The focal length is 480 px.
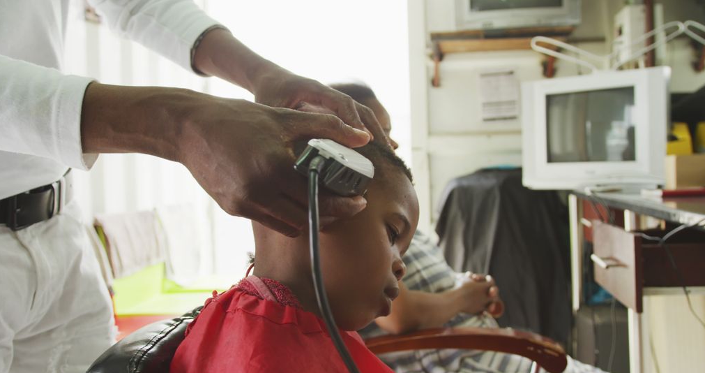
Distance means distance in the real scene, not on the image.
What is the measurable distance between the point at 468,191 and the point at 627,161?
29.8 inches

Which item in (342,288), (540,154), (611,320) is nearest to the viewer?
(342,288)

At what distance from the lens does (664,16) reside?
2.73m

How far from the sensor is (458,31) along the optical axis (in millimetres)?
2677

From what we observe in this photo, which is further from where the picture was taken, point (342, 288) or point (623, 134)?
point (623, 134)

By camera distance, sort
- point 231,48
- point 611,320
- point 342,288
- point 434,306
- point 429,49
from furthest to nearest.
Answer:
1. point 429,49
2. point 611,320
3. point 434,306
4. point 231,48
5. point 342,288

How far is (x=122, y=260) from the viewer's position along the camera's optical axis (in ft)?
7.46

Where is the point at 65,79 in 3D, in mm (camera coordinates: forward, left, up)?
(438, 260, 97)

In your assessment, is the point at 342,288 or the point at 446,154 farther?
the point at 446,154

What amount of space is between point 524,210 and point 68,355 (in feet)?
7.19

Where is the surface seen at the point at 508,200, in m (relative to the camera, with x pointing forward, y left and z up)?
(2.48, -0.82, -0.07)

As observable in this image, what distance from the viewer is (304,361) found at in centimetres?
55

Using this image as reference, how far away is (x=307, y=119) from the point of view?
0.43m

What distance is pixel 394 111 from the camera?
3148 mm

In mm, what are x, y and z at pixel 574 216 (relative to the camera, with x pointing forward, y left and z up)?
(2252, -1063, -141)

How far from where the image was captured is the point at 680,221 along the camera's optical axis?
1072 mm

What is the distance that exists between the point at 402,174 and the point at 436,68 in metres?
2.44

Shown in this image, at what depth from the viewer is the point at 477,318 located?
55.3 inches

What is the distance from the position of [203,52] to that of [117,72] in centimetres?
203

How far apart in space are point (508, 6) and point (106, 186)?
7.69 ft

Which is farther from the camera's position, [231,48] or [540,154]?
[540,154]

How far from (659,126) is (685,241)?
814 millimetres

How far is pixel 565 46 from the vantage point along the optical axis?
260 centimetres
